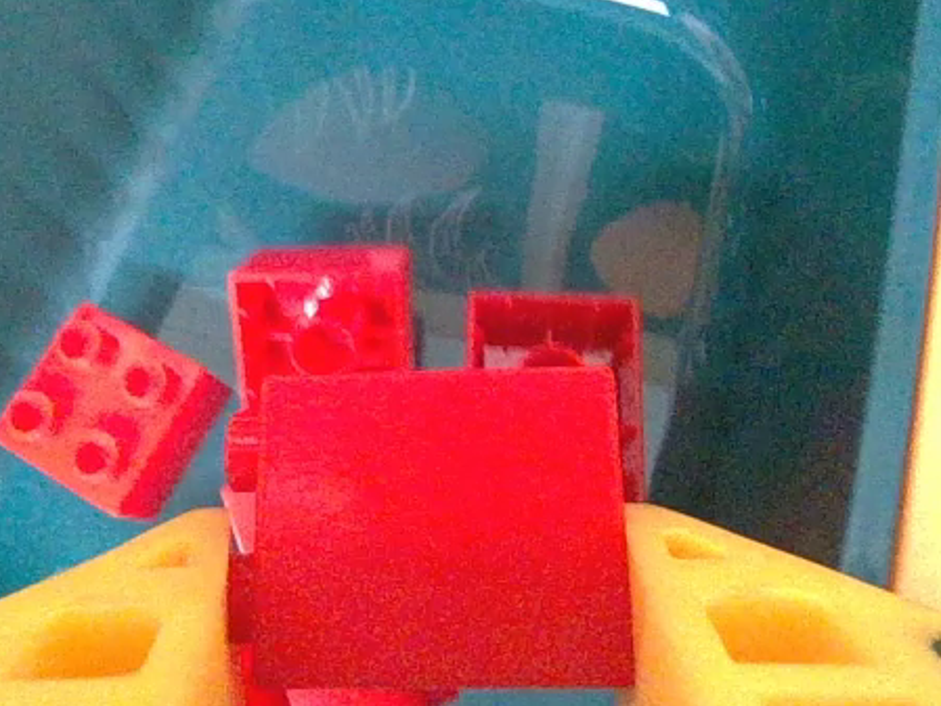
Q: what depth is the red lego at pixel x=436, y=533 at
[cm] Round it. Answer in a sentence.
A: In camera coordinates, the red lego at pixel x=436, y=533 has a depth of 8 cm.
